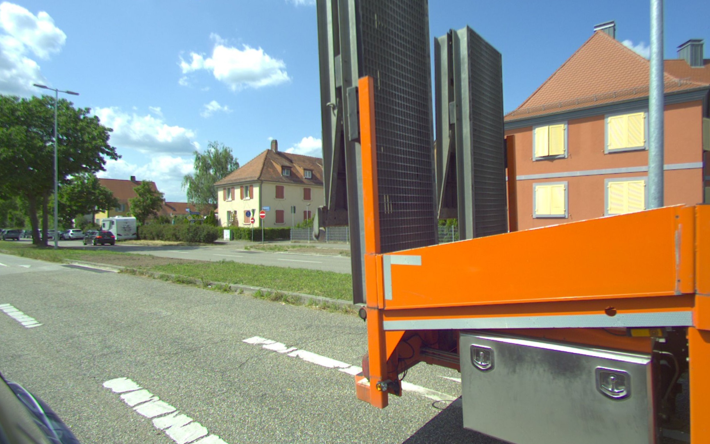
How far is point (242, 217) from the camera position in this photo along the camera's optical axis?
43913mm

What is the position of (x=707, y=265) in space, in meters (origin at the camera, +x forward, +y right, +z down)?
(1.33, 1.19, 0.14)

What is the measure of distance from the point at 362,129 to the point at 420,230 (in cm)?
2306

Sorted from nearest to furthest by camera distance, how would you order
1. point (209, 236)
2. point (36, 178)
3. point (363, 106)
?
point (363, 106) → point (36, 178) → point (209, 236)

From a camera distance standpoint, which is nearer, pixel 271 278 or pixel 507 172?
pixel 507 172

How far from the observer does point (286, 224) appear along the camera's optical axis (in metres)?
44.6

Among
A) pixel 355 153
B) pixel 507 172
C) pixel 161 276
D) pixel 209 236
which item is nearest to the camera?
pixel 355 153

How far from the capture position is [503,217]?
4038 mm

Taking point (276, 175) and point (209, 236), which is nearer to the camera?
point (209, 236)

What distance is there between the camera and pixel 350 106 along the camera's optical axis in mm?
2283

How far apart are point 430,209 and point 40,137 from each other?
102 ft

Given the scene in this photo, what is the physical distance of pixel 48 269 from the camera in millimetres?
14782

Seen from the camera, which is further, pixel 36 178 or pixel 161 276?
pixel 36 178

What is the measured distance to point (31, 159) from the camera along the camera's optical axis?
2452cm

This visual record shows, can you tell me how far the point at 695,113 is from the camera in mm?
15148

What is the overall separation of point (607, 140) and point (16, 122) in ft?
113

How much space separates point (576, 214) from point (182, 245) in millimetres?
37469

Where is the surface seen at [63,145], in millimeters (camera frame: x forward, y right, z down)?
(27796, -20913, -5320)

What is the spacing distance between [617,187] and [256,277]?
15.5 meters

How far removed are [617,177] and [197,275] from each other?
17066 millimetres

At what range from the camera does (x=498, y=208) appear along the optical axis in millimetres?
3899

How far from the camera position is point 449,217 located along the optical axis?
77.9 feet

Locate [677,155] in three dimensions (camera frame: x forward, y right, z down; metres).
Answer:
(15.49, 12.75, -2.55)
